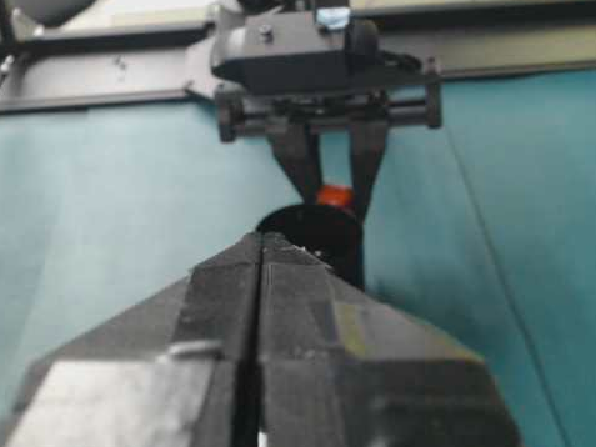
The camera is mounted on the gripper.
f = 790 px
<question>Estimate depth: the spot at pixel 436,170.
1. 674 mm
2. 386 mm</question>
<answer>1</answer>
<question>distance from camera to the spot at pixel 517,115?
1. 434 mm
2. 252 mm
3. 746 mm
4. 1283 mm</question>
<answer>3</answer>
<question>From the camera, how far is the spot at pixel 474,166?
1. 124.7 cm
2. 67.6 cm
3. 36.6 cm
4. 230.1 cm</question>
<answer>2</answer>
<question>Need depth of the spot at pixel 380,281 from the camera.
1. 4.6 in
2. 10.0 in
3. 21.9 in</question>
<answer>3</answer>
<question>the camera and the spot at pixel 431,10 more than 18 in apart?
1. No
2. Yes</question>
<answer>2</answer>
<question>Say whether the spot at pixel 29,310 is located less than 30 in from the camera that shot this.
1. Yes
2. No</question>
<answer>1</answer>
